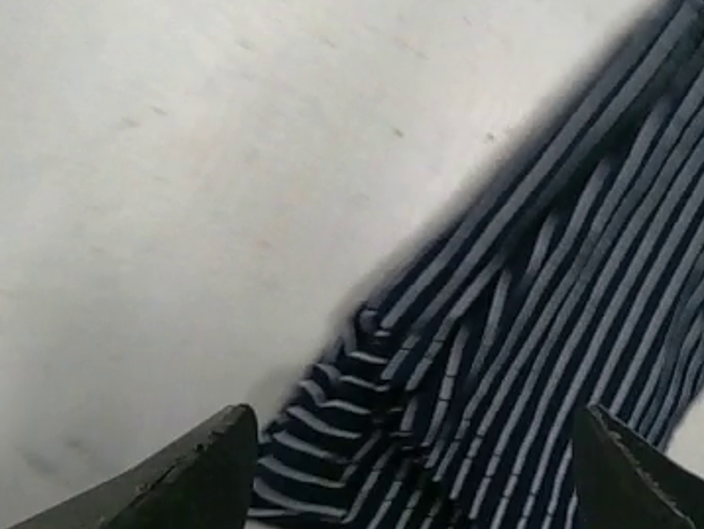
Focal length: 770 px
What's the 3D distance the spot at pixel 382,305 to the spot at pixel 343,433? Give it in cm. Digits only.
3.6

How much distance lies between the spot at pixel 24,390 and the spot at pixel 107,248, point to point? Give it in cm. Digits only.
3.8

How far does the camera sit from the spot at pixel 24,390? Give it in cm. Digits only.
19.0

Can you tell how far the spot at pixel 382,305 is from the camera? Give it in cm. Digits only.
20.9

